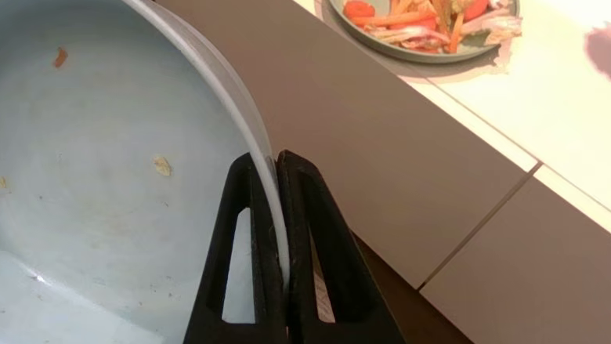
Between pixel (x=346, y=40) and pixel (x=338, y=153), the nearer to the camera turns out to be pixel (x=346, y=40).
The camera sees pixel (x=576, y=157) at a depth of 48 cm.
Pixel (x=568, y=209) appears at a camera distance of 46 cm.
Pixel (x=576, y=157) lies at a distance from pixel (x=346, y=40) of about 24 cm.
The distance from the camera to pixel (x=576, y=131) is 50 cm.
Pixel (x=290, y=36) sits 59 cm from the camera.
